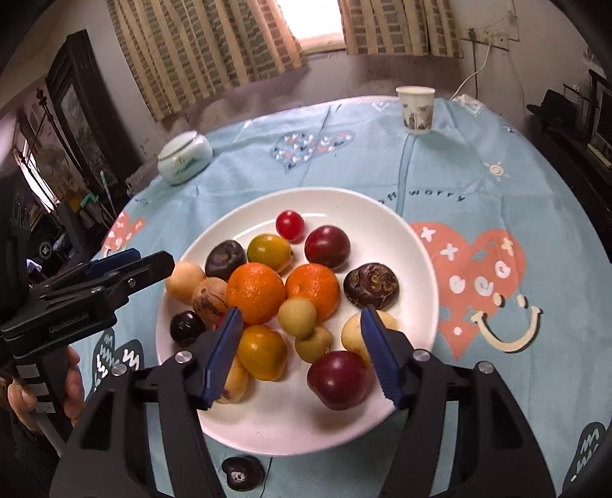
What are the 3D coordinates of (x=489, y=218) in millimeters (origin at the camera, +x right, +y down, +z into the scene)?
(208, -36, 200)

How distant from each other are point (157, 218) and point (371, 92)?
0.97 metres

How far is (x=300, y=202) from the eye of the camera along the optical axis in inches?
10.26

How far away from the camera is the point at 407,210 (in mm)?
246

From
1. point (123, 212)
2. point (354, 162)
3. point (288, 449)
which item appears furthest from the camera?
point (123, 212)

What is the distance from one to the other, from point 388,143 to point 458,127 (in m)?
0.17

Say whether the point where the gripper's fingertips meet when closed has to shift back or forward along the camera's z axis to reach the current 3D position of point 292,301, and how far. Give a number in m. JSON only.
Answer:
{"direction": "forward", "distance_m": 0.030}

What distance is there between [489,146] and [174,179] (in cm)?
62.5

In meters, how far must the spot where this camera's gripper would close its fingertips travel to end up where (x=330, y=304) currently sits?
0.05

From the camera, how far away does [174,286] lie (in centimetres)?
20.7

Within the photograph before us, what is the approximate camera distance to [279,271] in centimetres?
21.9

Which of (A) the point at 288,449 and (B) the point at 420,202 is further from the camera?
(B) the point at 420,202

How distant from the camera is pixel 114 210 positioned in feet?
4.35

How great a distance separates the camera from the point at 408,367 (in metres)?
0.07

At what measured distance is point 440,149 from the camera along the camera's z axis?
0.993 ft

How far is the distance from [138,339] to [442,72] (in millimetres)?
1265

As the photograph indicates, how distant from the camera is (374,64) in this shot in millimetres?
730

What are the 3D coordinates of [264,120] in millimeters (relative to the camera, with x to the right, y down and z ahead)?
(-105, -354, 566)

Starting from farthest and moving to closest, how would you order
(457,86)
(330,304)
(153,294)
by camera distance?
1. (457,86)
2. (153,294)
3. (330,304)

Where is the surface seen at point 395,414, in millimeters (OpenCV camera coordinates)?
(67, 118, 130)

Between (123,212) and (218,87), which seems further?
(218,87)

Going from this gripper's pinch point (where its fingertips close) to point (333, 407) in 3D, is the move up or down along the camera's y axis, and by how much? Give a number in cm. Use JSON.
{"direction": "down", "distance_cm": 6.1}

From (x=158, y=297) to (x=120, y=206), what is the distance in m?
1.60

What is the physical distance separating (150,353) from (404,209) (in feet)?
1.11

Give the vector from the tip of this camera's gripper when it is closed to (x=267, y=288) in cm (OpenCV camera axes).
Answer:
(-2.5, -1.0, 3.2)

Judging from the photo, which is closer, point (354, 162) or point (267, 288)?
point (267, 288)

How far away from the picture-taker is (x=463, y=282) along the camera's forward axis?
17.5 centimetres
